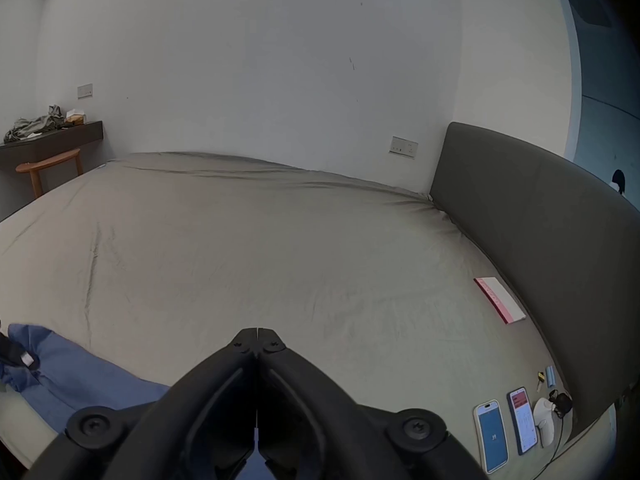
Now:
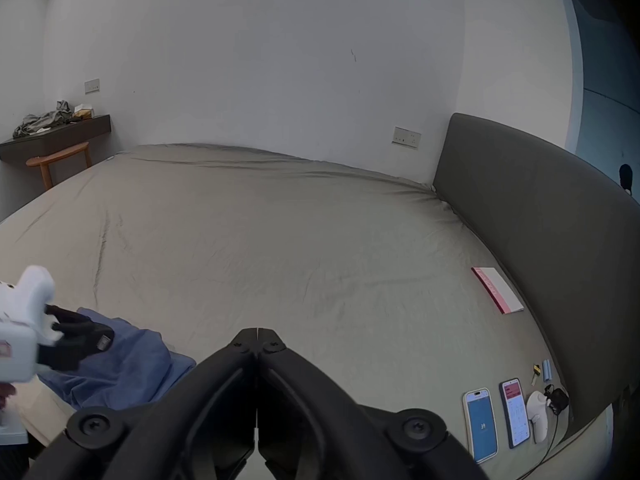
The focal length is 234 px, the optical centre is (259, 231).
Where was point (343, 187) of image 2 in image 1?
[342, 198]
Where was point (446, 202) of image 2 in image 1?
[444, 211]
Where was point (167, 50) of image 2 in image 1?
[162, 56]
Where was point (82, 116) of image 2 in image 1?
[74, 122]
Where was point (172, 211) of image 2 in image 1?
[167, 223]
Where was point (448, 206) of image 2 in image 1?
[446, 216]
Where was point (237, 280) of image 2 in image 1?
[240, 301]
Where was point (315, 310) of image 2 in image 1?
[324, 331]
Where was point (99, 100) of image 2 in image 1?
[92, 105]
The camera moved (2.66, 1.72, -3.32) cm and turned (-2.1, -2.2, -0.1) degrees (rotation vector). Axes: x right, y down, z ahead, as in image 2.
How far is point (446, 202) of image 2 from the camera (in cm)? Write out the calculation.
Match in image 1: (444, 211)
Lens distortion: too large to triangulate
Depth by eye ~ 102.1 cm
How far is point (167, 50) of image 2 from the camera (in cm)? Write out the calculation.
Match in image 1: (162, 56)
Lens distortion: too large to triangulate
Depth by eye ~ 109.8 cm
